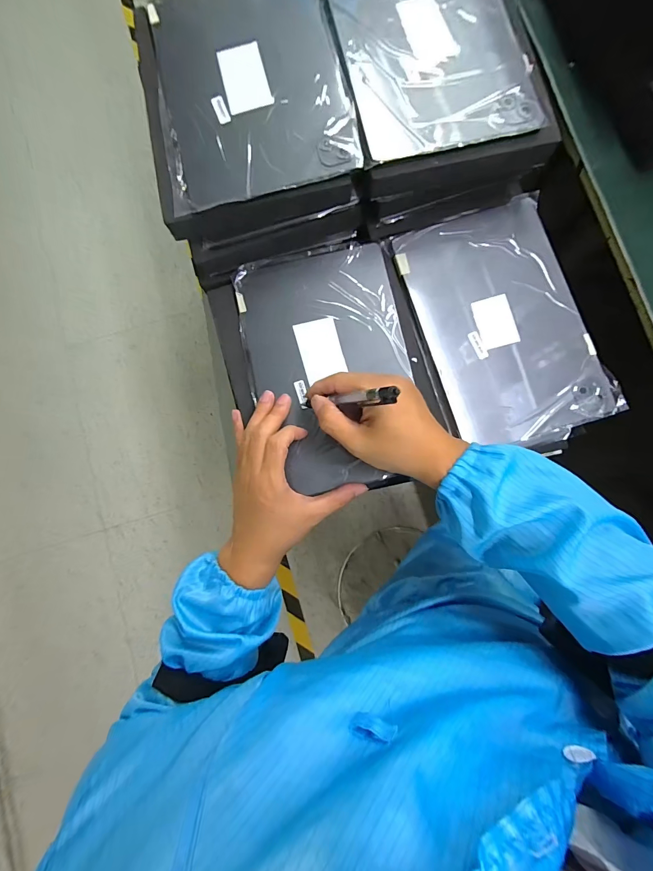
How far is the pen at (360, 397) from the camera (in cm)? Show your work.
Edge pixels: (332, 402), (400, 392)
Actual size across the line of sight: about 6.0 cm
Apparent size = sqrt((400 - 332)^2 + (402 - 392)^2) = 69 px
Focal length: about 350 px
Depth = focal length * actual size / apparent size = 350 * 6.0 / 69 = 30.4 cm
